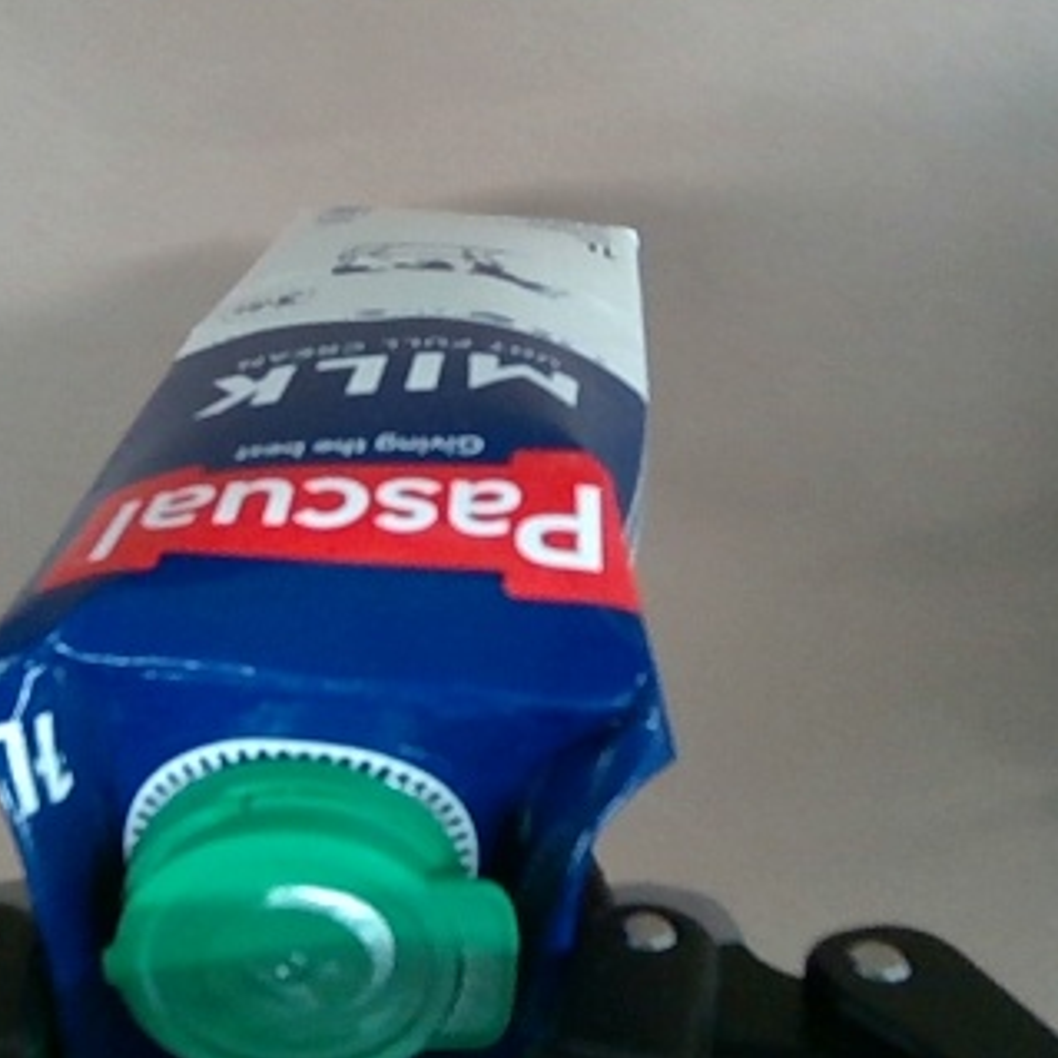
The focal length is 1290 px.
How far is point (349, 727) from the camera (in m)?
0.111
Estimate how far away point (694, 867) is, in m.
0.403
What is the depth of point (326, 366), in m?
0.169
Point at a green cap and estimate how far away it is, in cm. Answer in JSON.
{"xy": [310, 940], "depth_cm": 10.6}
